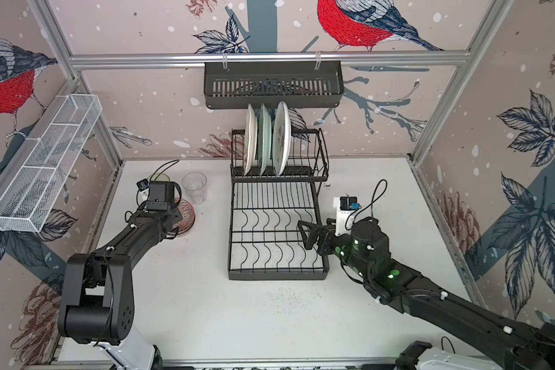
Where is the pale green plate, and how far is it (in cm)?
(264, 128), 78.0 cm
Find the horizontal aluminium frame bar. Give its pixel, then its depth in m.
(76, 60), 0.944 m
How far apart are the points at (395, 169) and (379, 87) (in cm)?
33.4
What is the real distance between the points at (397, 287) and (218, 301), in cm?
49.1
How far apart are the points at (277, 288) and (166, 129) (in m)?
0.694
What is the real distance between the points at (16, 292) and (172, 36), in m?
0.787
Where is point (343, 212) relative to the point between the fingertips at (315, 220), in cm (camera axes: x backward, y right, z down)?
10.3, 4.3, -3.0
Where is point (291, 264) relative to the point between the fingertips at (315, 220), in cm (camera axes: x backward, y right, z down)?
-10.6, -4.8, 14.2
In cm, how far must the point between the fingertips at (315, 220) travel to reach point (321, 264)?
18.8
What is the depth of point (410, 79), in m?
1.033
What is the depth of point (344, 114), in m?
1.141
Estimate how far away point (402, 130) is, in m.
1.183
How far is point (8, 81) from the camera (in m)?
0.752
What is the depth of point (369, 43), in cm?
94.3
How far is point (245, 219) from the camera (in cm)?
102.6
